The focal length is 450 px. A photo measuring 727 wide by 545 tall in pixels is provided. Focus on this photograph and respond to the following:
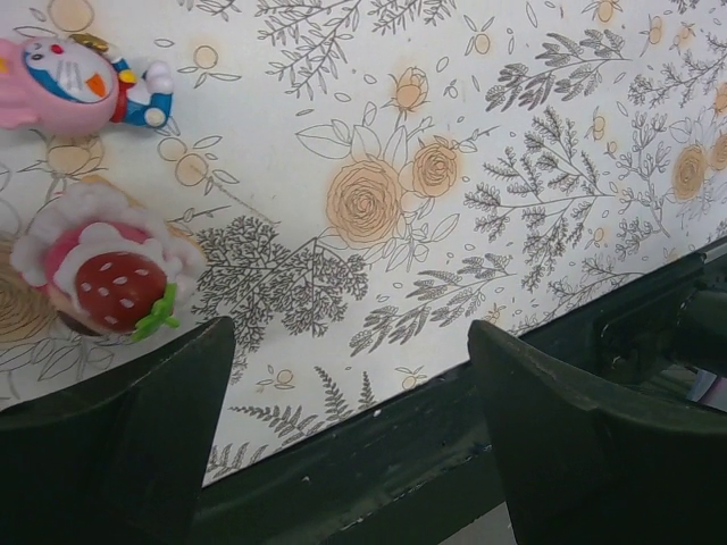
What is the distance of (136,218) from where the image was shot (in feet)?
0.447

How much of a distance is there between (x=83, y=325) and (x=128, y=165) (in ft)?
0.227

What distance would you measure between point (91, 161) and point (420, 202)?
5.60 inches

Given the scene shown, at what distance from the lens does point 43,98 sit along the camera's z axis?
126mm

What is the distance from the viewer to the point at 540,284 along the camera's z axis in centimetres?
27.4

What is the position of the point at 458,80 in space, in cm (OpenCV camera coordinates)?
(5.0, -9.5, 21.4)

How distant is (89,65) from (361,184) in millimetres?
113

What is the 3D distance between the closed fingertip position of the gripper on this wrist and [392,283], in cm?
8.0

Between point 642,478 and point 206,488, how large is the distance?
19.7 centimetres

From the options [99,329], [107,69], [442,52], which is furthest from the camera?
[442,52]

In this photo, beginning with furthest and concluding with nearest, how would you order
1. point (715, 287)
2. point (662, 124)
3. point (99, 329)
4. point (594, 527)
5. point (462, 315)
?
point (715, 287) > point (662, 124) > point (462, 315) > point (99, 329) > point (594, 527)

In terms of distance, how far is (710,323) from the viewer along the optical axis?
314 millimetres

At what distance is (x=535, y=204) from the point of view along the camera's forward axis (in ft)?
0.840

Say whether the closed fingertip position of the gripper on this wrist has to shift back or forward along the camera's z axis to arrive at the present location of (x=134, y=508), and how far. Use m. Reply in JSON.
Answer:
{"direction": "back", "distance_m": 0.064}

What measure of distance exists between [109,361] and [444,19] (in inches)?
8.18

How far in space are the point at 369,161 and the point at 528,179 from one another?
101mm

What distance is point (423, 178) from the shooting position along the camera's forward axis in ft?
0.717

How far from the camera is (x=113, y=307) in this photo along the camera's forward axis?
0.352 ft

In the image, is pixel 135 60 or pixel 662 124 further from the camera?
pixel 662 124

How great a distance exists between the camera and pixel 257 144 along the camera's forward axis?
180 mm

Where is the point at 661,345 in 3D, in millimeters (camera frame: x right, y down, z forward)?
(238, 54, 341)

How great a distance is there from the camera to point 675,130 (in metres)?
0.296

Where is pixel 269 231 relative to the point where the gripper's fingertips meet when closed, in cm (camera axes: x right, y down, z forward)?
(-3.5, -3.8, 4.2)

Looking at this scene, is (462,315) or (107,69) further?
(462,315)

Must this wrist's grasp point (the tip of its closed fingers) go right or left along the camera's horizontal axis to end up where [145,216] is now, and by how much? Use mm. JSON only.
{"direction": "left", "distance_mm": 64}

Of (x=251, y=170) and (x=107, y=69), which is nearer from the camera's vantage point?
(x=107, y=69)

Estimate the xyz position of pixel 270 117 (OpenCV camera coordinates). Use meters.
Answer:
(-0.034, -0.065, 0.180)
